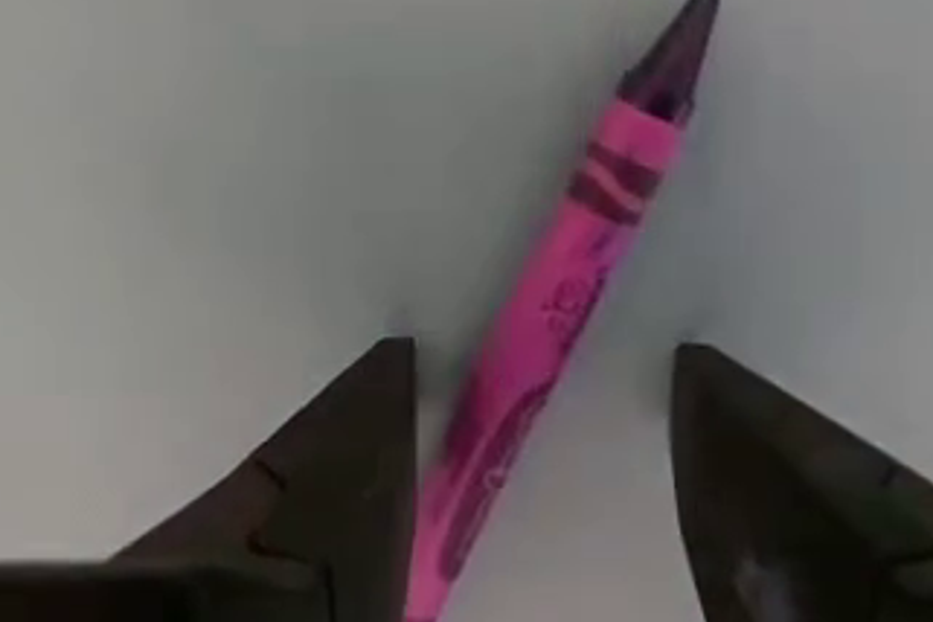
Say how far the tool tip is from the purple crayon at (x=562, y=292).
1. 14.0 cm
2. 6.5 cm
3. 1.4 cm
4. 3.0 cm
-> 3. 1.4 cm
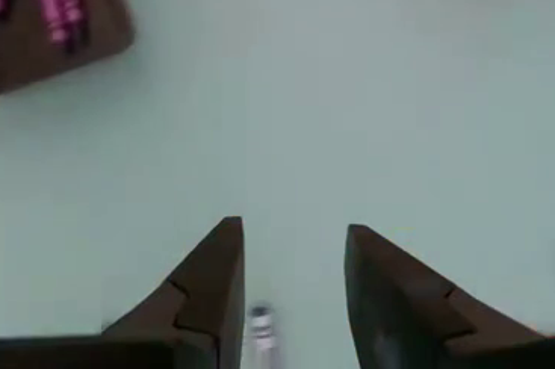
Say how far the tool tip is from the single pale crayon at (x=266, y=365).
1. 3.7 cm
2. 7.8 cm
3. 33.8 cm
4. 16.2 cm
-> 4. 16.2 cm
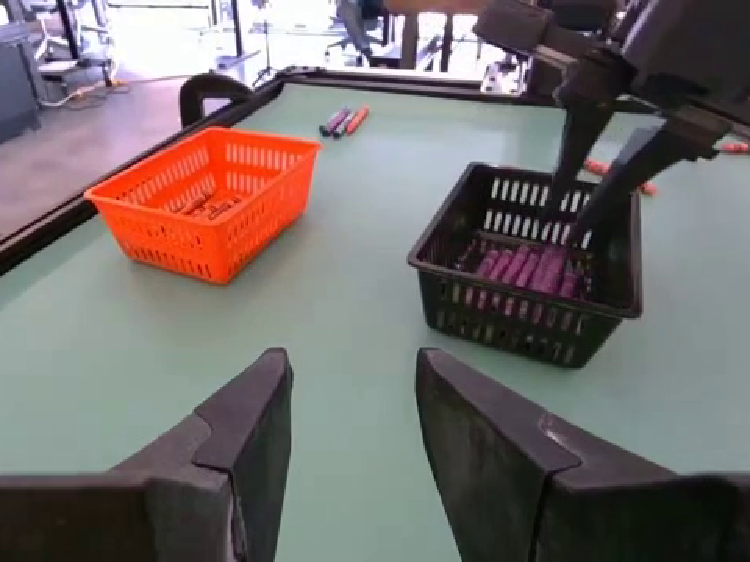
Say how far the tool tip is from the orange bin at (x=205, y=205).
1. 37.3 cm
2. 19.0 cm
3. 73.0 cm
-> 1. 37.3 cm
